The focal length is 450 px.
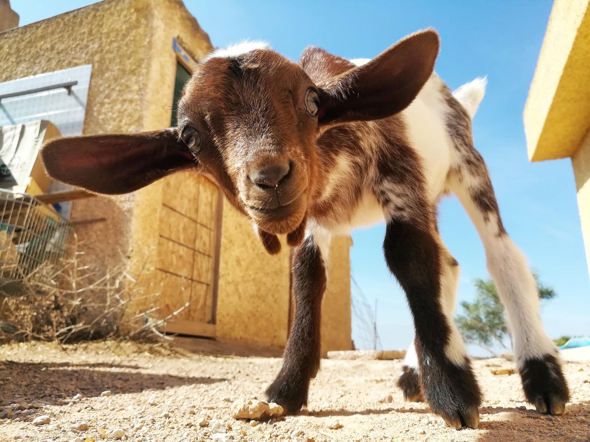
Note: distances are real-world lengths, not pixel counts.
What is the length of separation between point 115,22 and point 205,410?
221 inches

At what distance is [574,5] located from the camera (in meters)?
3.31

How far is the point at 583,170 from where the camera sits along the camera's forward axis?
15.0 feet

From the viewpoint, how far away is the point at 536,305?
7.93 feet

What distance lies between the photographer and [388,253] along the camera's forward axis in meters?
2.02

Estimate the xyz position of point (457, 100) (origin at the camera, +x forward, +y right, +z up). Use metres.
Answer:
(3.10, 1.13, 0.83)

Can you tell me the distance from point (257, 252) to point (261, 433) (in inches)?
231

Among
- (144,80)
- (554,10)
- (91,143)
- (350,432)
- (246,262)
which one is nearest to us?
(350,432)

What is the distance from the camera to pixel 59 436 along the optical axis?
1477 millimetres

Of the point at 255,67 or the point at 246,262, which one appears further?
the point at 246,262

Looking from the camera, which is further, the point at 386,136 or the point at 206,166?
the point at 386,136

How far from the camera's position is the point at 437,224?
2500 millimetres

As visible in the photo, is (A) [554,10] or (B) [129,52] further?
(B) [129,52]

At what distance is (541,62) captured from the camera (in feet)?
14.3

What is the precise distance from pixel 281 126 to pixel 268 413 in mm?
1183

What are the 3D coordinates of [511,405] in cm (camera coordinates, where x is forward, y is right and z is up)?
(219, 106, -91)

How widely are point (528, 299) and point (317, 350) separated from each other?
117cm

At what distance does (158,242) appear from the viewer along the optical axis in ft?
18.3

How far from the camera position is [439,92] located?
298cm

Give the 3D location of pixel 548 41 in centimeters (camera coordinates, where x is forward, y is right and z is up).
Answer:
(407, 232, 164)

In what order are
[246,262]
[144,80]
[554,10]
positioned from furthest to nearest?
[246,262] > [144,80] > [554,10]

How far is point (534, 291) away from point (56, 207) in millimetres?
5067

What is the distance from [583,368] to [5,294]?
456 cm
